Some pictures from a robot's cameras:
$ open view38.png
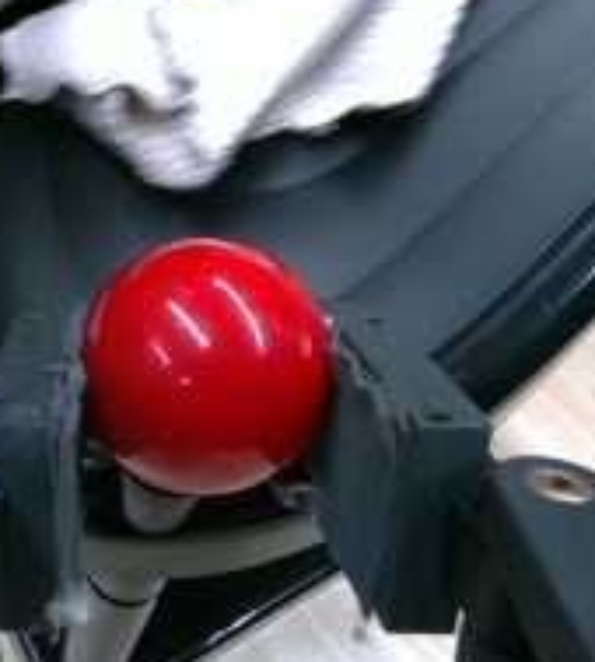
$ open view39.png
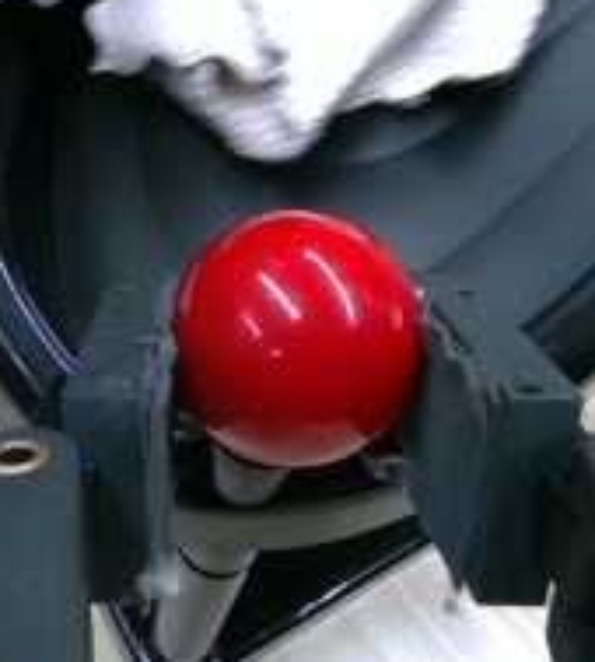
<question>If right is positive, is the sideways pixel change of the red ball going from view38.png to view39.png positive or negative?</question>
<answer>Positive.</answer>
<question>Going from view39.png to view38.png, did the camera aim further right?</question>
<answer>Yes.</answer>
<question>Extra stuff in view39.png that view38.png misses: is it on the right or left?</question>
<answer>Left.</answer>
